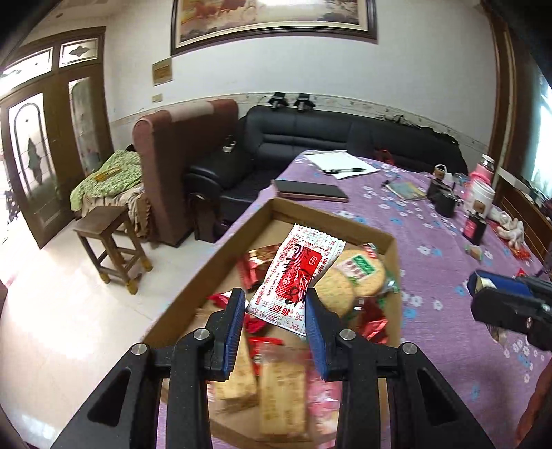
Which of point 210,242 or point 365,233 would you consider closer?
point 365,233

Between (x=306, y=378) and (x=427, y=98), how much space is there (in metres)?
1.96

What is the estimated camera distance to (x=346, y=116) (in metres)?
1.31

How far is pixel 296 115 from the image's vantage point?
1.35 m

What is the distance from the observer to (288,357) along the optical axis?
0.511ft

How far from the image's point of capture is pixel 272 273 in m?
0.13

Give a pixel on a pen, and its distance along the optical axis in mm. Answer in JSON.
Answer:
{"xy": [355, 170], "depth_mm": 569}

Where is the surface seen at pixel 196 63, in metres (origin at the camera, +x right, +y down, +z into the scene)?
(-0.728, -1.671, 1.410)

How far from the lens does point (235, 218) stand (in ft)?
4.19

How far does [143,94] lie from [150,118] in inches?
63.17

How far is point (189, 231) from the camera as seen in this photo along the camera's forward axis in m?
1.53

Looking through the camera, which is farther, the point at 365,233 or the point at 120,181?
the point at 120,181

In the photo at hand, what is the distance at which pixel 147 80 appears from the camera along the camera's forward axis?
5.211 ft

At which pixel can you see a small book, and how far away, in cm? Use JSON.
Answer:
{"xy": [407, 192], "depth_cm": 47.9}

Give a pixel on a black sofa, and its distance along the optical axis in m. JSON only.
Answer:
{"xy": [345, 137], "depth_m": 1.306}

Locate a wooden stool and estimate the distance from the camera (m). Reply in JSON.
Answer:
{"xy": [110, 241], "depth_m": 0.873}

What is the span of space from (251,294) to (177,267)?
4.014 ft

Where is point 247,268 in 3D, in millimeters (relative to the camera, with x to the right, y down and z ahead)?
(-29, 36, 242)

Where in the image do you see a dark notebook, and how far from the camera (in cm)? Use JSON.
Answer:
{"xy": [310, 190], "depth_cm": 43.2}

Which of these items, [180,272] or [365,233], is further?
[180,272]

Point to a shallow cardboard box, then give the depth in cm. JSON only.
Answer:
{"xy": [393, 251], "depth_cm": 26.1}

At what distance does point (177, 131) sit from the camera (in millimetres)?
1047

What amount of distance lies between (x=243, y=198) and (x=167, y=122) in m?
0.64
